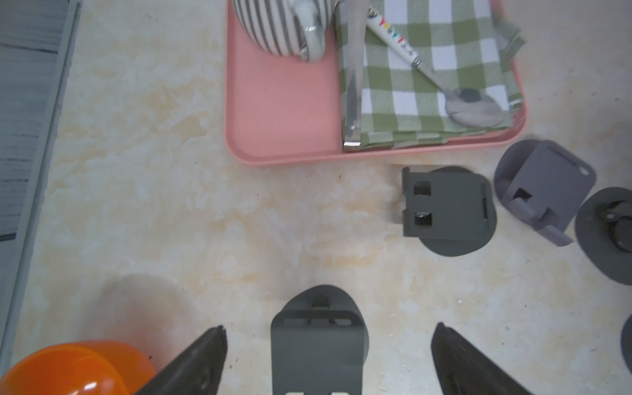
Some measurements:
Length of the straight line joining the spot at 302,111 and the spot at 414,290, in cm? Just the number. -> 20.0
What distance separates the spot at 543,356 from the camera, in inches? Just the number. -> 7.6
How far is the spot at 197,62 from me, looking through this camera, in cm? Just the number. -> 25.3
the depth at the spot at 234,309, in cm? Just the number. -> 20.7
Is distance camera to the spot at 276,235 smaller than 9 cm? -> no
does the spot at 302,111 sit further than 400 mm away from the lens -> no
